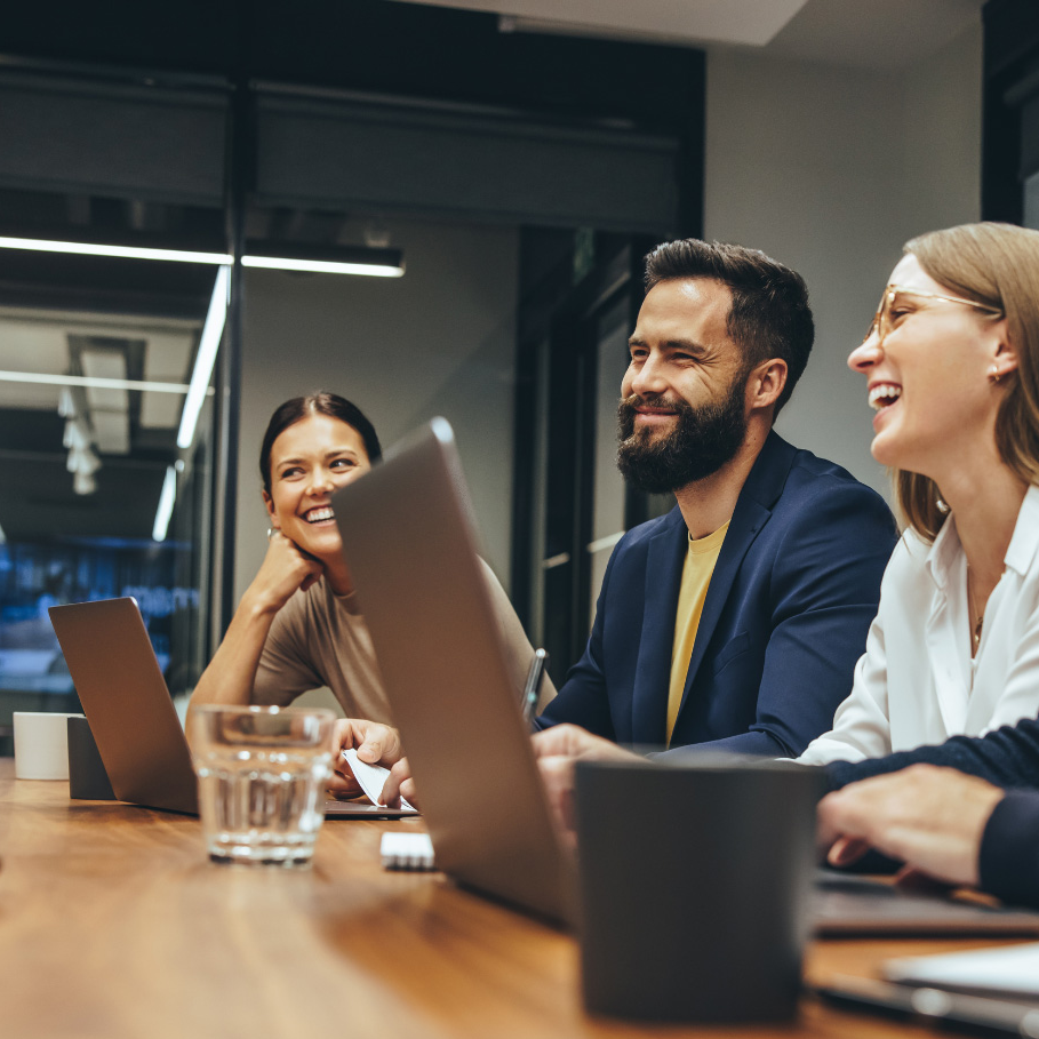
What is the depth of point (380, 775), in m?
1.598
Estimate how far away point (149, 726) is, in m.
1.293
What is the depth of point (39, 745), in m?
1.865
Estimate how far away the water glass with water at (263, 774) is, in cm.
87.6
